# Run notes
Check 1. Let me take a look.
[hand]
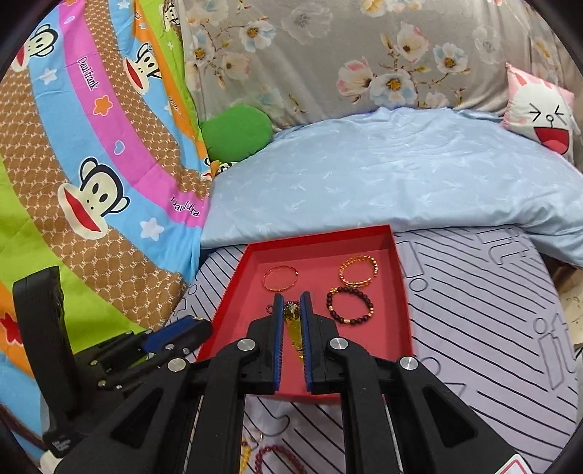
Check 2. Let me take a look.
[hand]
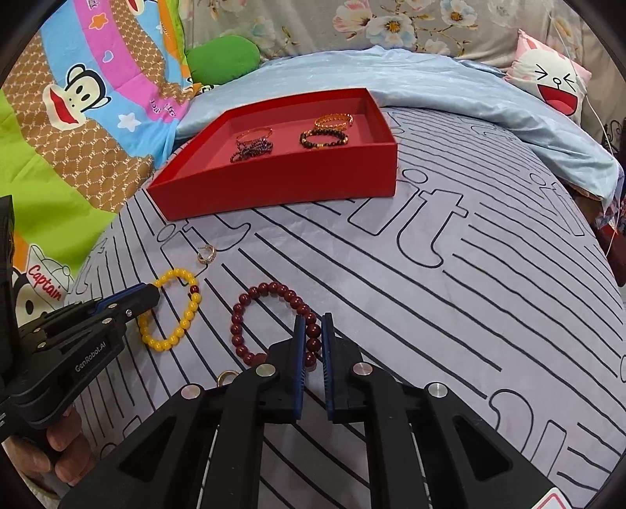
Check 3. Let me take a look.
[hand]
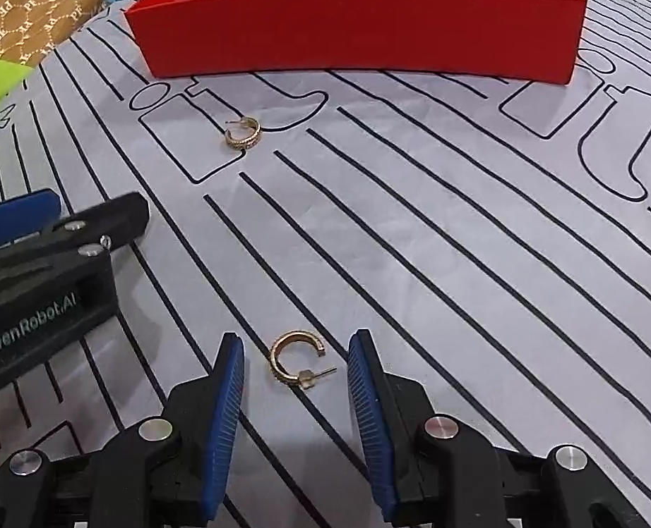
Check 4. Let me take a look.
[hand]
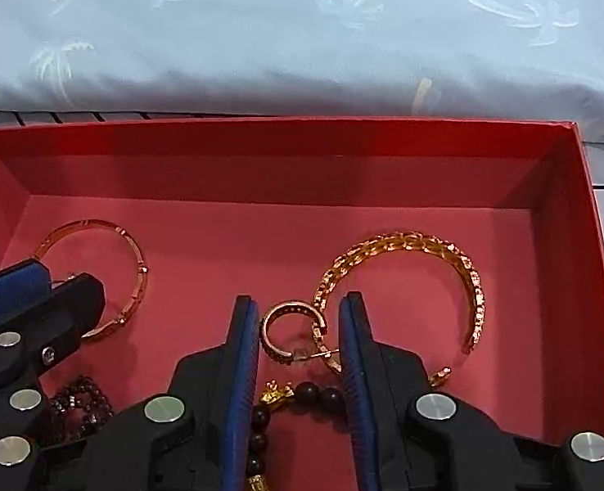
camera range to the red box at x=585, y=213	0.128 meters
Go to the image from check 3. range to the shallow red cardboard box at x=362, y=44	0.196 meters
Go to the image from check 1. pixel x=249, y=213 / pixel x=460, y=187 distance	0.456 meters
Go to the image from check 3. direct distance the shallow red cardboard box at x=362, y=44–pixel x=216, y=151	0.089 meters
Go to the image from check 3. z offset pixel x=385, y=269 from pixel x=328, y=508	0.041 meters
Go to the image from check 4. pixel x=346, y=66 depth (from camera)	0.191 meters
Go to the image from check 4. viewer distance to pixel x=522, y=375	0.153 meters
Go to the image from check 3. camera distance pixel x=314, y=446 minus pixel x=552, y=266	-0.020 meters
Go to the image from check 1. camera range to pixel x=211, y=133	0.877 meters
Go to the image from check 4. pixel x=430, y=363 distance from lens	0.161 meters
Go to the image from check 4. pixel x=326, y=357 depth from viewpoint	0.166 meters
